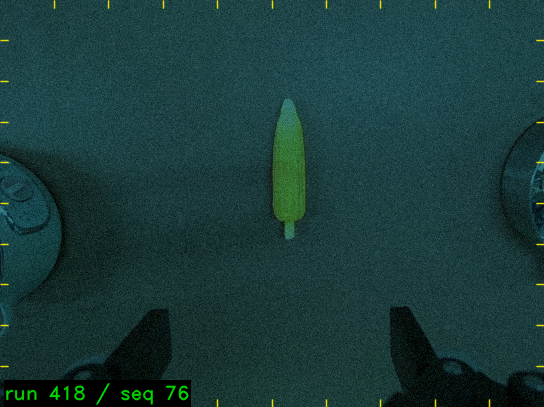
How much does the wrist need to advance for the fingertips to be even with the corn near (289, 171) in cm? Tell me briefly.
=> The approach-axis offset between the TCP and the corn near (289, 171) is 38 centimetres.
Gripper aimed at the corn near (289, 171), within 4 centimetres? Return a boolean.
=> True
